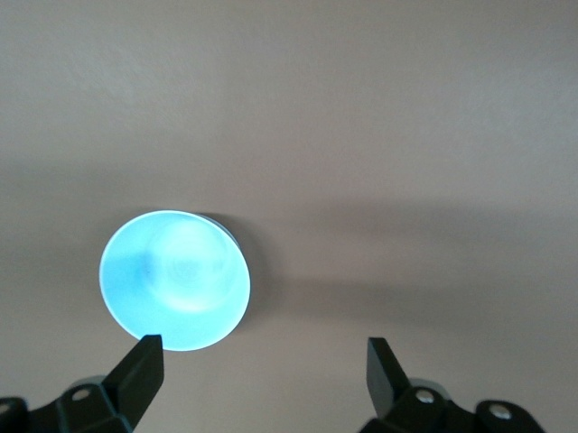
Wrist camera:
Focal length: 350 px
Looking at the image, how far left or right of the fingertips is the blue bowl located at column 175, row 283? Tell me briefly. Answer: 0.094 m left, roughly.
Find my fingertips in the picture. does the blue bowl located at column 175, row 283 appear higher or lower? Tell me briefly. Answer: In the picture, the blue bowl located at column 175, row 283 appears higher than the fingertips.
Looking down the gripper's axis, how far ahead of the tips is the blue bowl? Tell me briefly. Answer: That'd be 0.156 m.
